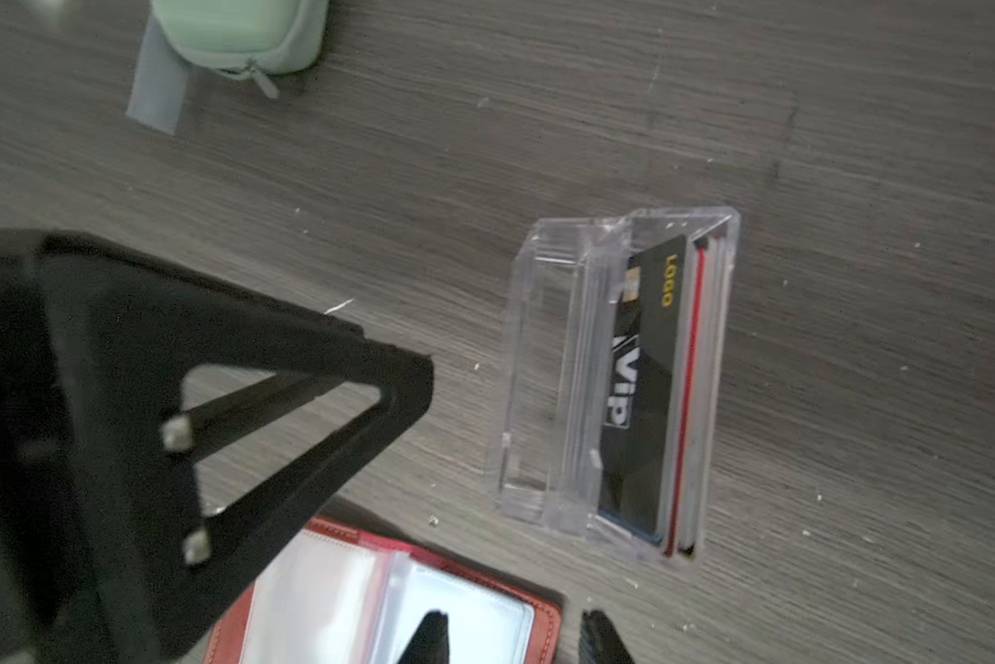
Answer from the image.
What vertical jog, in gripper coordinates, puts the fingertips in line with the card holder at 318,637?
11.1 cm down
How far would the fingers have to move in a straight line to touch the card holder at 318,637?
16.3 cm
